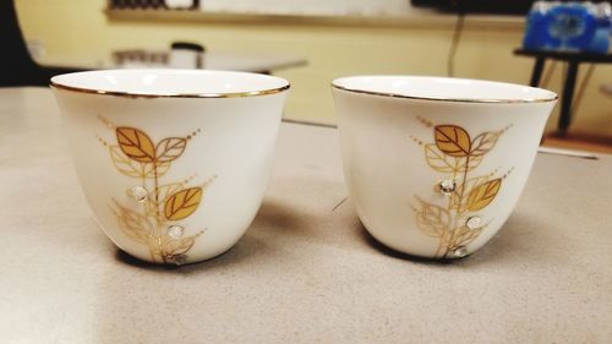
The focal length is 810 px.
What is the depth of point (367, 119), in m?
0.267
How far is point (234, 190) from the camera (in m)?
0.259
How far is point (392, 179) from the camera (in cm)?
26.7
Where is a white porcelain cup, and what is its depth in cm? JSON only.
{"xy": [171, 156], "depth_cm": 24.4}
